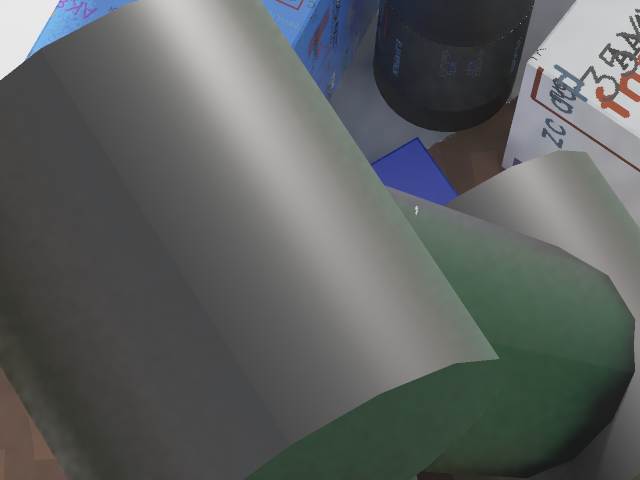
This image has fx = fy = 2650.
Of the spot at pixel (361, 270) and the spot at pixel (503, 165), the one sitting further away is the spot at pixel (503, 165).
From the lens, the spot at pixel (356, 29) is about 31 inches away.
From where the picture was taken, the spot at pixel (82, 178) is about 16 inches away.
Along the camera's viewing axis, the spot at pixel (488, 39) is 29 inches out.
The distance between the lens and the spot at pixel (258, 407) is 15 inches.
